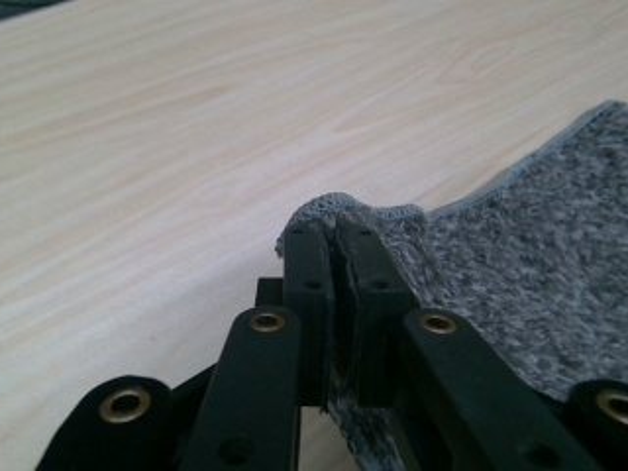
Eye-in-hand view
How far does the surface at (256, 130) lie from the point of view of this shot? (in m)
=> 0.225 m
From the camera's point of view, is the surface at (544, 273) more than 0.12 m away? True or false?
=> true
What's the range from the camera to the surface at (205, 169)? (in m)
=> 0.211 m
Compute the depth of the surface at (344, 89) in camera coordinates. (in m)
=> 0.244 m
